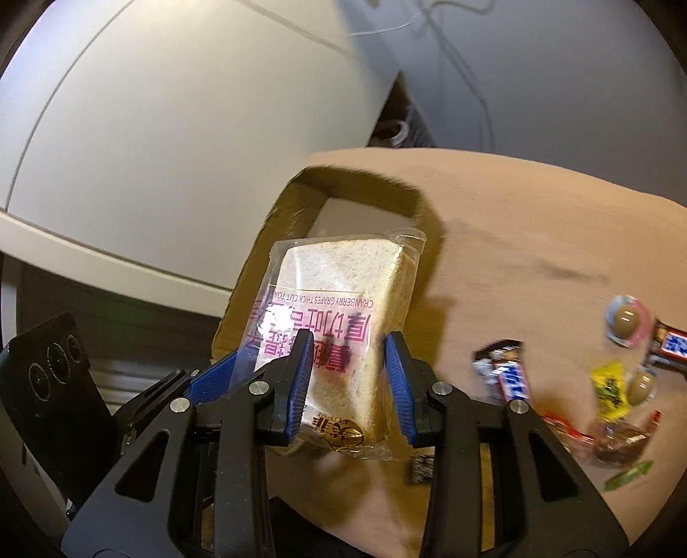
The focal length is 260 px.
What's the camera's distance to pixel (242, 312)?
29.4 cm.
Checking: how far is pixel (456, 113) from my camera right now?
58.5 cm.
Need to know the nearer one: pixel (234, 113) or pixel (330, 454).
Pixel (330, 454).
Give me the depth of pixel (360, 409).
10.6 cm.
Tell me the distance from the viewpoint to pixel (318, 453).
23.4 cm.
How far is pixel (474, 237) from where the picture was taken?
20.7 cm.
